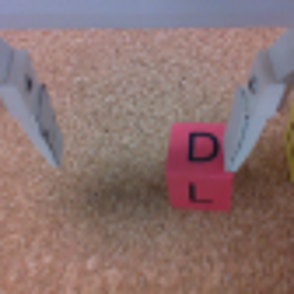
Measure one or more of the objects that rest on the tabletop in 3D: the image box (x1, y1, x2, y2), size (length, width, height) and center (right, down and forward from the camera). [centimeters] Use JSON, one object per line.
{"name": "red letter cube", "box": [164, 122, 234, 210], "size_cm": [3.6, 3.3, 3.7], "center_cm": [3.0, 1.2, 20.5]}

